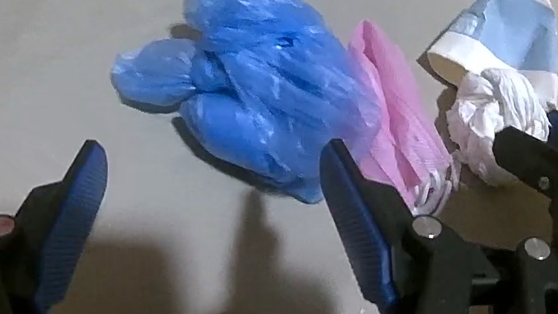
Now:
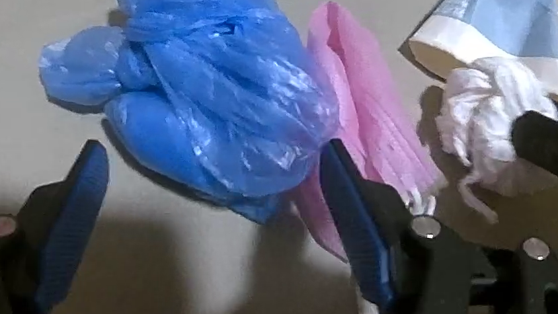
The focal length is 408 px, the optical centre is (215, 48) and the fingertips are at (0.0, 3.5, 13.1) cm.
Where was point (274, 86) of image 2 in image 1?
[326, 87]
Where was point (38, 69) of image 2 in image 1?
[111, 74]
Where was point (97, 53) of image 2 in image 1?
[172, 61]
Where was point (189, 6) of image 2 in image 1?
[257, 23]
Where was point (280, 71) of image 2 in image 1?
[331, 76]
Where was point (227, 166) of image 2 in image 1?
[286, 153]
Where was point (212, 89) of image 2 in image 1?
[277, 90]
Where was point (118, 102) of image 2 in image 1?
[193, 101]
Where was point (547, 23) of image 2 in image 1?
[546, 41]
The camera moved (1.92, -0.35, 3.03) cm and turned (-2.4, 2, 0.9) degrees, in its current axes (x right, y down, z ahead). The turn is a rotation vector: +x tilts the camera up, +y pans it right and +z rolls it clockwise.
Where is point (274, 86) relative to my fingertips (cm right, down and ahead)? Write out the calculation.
Same point in image 1: (326, 87)
Lens distortion: too large to triangulate
Depth by eye ≈ 12.0 cm
Right of the camera = (x - centre x) × depth / focal length = (274 - 215) × 12.0 / 408 = 1.7 cm
Down from the camera = (y - centre y) × depth / focal length = (86 - 48) × 12.0 / 408 = 1.1 cm
From the fingertips = (right, down, depth) - fingertips = (1.7, 1.1, 12.0) - (0.0, 3.5, 13.1) = (1.7, -2.4, -1.1) cm
Between the fingers? no
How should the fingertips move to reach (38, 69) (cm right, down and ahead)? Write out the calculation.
Same point in image 1: (111, 74)
Lens distortion: too large to triangulate
Depth by eye ≈ 17.7 cm
Right of the camera ≈ -8.2 cm
Down from the camera ≈ 1.0 cm
From the fingertips = (right, down, depth) - fingertips = (-8.2, 1.0, 17.7) - (0.0, 3.5, 13.1) = (-8.2, -2.5, 4.6) cm
Between the fingers? no
